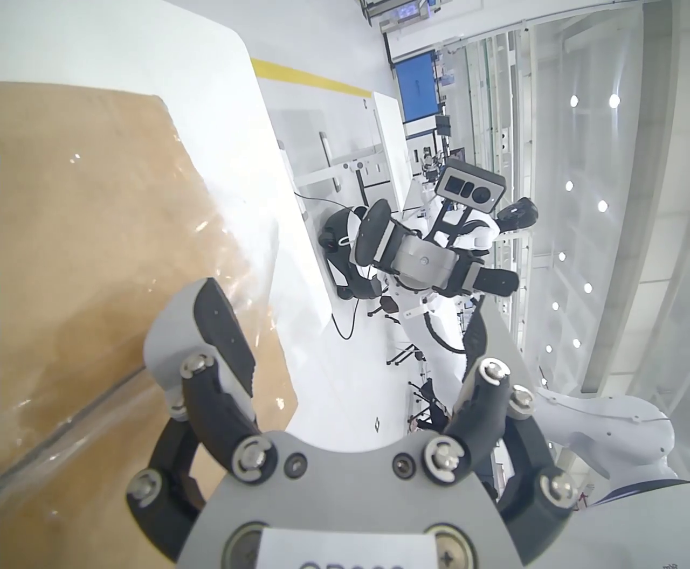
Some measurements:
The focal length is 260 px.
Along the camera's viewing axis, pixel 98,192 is 0.10 m out.
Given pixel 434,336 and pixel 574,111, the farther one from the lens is pixel 574,111.
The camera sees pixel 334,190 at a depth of 2.26 m.
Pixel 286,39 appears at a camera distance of 1.75 m.
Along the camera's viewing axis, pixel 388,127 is 1.42 m out.
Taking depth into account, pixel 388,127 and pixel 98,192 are 1.59 m apart.
